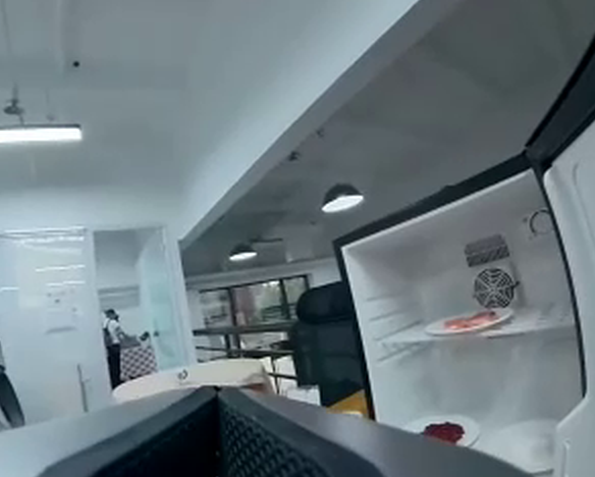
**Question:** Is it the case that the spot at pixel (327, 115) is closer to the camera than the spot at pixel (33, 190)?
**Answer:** Yes

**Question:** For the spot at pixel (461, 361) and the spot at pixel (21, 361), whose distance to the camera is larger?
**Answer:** spot at pixel (21, 361)

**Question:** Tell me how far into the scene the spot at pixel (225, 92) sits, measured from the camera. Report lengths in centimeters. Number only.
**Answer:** 256

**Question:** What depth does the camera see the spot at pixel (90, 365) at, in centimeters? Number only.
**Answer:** 264

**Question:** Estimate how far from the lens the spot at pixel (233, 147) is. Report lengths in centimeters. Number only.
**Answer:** 252

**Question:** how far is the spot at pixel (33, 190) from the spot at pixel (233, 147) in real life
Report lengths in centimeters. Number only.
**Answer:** 241

